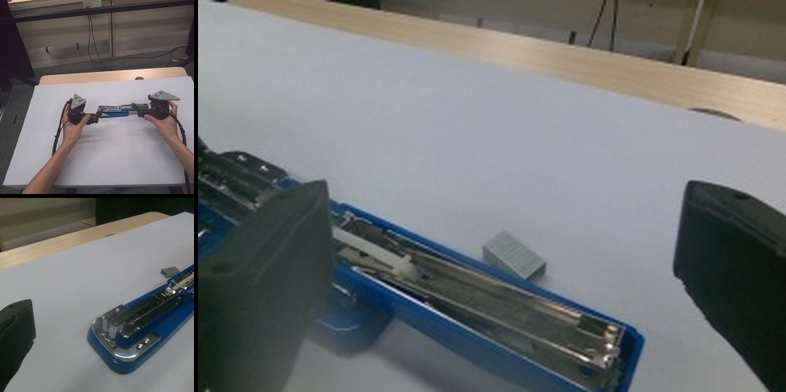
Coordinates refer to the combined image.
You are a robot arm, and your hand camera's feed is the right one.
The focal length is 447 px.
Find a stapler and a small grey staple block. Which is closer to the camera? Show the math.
Stapler: pixel (440, 290), depth: about 13.6 cm
Small grey staple block: pixel (514, 255), depth: about 17.7 cm
Depths: 13.6 < 17.7
Closer: stapler
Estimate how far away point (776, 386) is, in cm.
7.1
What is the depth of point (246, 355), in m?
0.061
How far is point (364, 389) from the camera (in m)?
0.147
